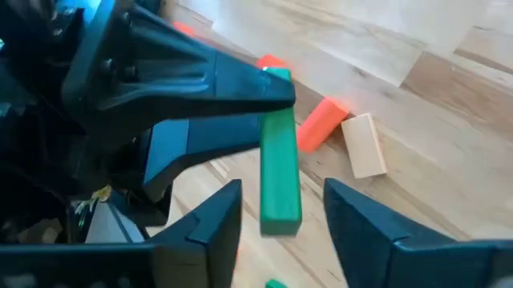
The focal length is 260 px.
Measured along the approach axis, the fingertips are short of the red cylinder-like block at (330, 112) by 173 mm.
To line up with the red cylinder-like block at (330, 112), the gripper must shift right.
